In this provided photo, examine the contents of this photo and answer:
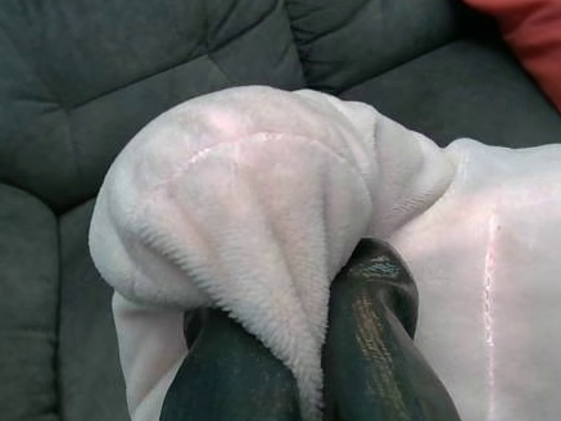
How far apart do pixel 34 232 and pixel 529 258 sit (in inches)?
26.26

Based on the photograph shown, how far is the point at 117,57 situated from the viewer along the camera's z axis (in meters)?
0.720

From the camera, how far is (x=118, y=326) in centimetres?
11.3

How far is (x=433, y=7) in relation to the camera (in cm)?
84.2

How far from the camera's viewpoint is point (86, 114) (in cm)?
72.3

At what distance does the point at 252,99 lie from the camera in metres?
0.080

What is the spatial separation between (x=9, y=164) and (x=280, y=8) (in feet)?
1.494

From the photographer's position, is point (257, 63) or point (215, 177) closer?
point (215, 177)

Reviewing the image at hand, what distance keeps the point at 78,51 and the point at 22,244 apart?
27.1cm

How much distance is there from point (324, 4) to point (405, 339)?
32.53 inches

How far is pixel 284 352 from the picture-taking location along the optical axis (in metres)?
0.059

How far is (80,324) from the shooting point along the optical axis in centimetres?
55.3

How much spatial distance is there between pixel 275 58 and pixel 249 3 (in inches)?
3.41

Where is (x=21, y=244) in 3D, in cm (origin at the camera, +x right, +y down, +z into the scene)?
(-31.9, 4.1, 62.2)

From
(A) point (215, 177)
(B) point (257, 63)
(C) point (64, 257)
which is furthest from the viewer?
(B) point (257, 63)

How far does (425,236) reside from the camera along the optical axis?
112 millimetres

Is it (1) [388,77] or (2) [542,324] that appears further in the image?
(1) [388,77]

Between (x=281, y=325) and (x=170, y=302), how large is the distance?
19 millimetres

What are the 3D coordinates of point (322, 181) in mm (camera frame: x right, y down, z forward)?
(6, -4, 72)

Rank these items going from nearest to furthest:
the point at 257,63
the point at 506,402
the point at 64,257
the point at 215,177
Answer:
the point at 215,177 → the point at 506,402 → the point at 64,257 → the point at 257,63

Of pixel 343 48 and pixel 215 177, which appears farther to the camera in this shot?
pixel 343 48

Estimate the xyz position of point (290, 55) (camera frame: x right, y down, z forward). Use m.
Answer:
(0.015, -0.240, 0.828)

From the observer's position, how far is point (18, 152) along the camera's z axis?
0.699 metres
